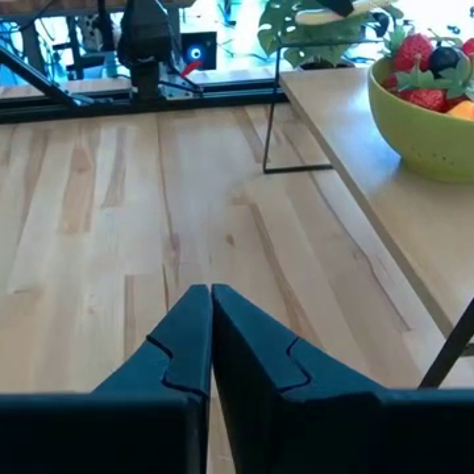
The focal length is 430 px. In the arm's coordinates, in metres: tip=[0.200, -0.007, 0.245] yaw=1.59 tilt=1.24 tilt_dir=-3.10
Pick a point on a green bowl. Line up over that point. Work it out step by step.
Green bowl: pixel (458, 150)
Going straight down, the gripper lands: below the image
Gap right in the image ≈ 0.176 m
Gap up in the image ≈ 0.185 m
Image right, in the arm's axes = (cos(yaw), sin(yaw)) = (cos(1.59), sin(1.59)) = (-0.019, 1.000)
Image up, in the arm's axes = (-sin(yaw), cos(yaw)) = (-1.000, -0.019)
Move = gap right × image right + gap up × image up = 0.176 × (-0.019, 1.000) + 0.185 × (-1.000, -0.019) = (-0.188, 0.172) m
Target = tip + move = (0.200, -0.007) + (-0.188, 0.172) = (0.012, 0.165) m
Length of the move = √((-0.188)² + 0.172²) = 0.255 m
Already lined up (within 0.02 m)? 0.255 ≥ 0.02, so no
